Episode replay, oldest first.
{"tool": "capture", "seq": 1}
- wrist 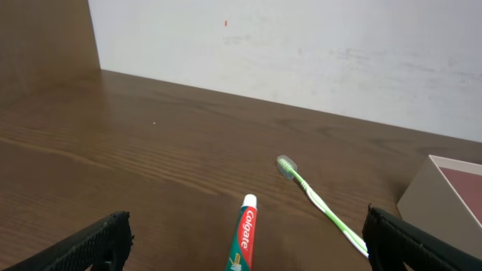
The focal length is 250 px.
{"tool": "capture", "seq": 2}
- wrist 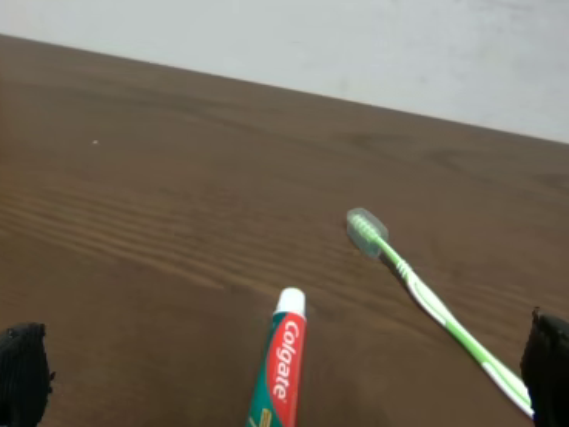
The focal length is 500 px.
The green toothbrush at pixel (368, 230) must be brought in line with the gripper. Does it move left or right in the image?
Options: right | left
left
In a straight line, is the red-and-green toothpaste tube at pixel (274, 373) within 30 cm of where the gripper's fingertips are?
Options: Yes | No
Yes
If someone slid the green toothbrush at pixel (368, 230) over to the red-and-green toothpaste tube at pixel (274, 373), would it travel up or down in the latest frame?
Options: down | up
down
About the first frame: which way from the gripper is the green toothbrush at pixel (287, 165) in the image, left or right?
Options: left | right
right
